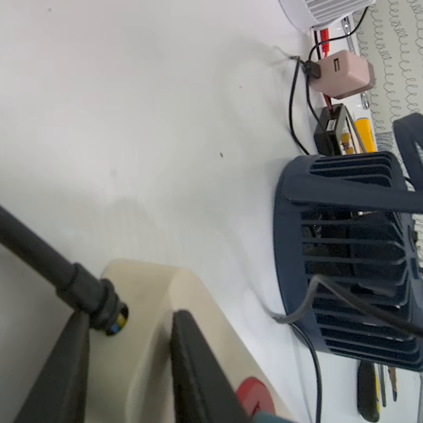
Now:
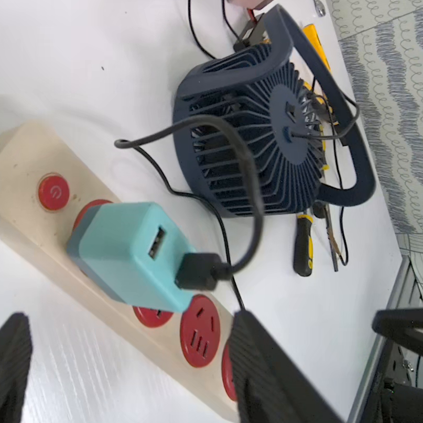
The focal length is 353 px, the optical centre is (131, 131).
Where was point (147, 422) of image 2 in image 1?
out of view
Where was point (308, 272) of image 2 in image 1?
[376, 417]
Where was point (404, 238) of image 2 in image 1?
hidden
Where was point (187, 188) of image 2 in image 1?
[282, 313]
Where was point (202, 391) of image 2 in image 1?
out of view
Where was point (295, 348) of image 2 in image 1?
out of view
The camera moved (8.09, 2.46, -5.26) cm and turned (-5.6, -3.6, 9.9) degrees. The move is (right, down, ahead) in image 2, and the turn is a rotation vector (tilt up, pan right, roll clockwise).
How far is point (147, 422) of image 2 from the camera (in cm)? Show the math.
In image 1: out of view, so can't triangulate
Estimated depth ≈ 20.7 cm
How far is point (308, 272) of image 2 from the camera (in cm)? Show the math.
In image 1: (376, 417)
Lens distortion: small, but non-square pixels can throw off triangulation
Estimated depth ≈ 35.5 cm
